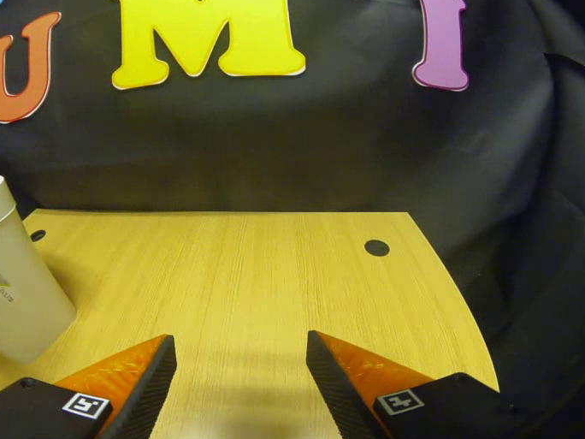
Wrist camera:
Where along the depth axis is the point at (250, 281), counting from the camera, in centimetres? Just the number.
45.2

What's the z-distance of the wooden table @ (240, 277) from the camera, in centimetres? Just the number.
45.7

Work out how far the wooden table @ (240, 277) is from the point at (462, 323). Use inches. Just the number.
16.6

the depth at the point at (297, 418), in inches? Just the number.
10.1

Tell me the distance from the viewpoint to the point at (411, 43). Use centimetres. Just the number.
37.4

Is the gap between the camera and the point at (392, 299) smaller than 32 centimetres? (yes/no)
No.

